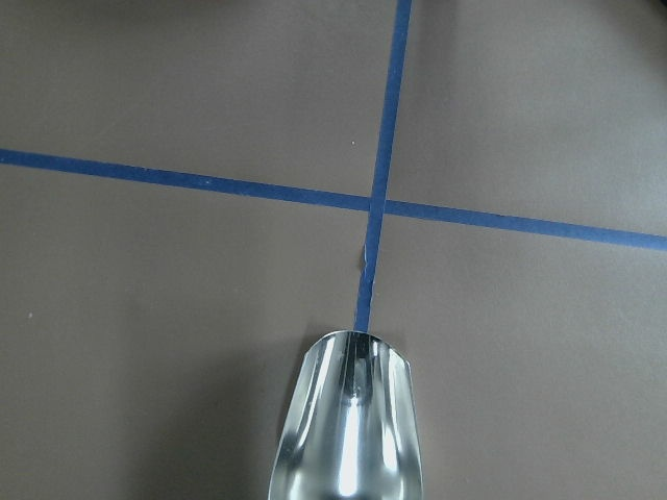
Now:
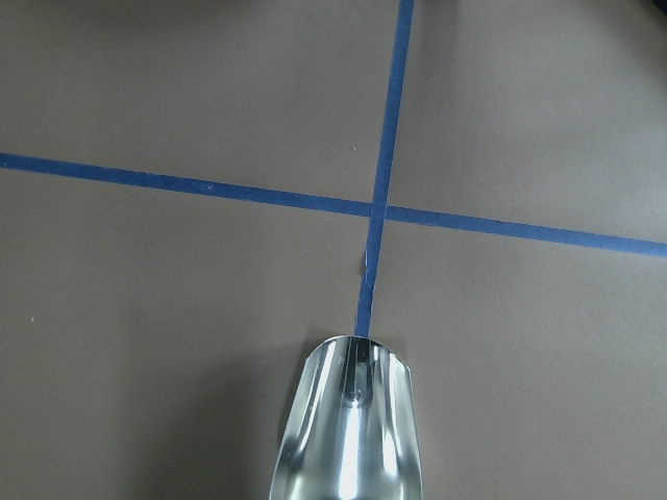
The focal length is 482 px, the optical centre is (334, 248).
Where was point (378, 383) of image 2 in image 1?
[378, 379]
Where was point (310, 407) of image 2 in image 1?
[309, 403]
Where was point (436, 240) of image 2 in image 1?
[435, 234]
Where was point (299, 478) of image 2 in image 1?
[299, 474]
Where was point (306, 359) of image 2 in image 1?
[305, 355]
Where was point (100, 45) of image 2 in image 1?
[97, 39]
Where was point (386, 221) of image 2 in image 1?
[385, 215]
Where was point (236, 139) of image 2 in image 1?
[233, 133]
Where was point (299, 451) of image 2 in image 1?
[299, 447]
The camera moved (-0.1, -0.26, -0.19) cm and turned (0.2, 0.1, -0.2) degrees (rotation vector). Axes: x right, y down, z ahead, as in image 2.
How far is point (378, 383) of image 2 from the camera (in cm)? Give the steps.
Match in image 1: (378, 379)
Lens distortion: small
Without the rotation = (378, 379) rotated by (-0.2, -0.1, 0.2) degrees = (377, 381)
Parallax in y = 381 - 383 = -2 px, too small to triangulate
Depth ≈ 32.6 cm
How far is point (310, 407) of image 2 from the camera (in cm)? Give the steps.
Match in image 1: (309, 403)
Lens distortion: small
Without the rotation = (309, 403) rotated by (-0.2, -0.1, 0.2) degrees = (308, 405)
Parallax in x = 308 - 310 = -2 px, too small to triangulate
Depth ≈ 31.8 cm
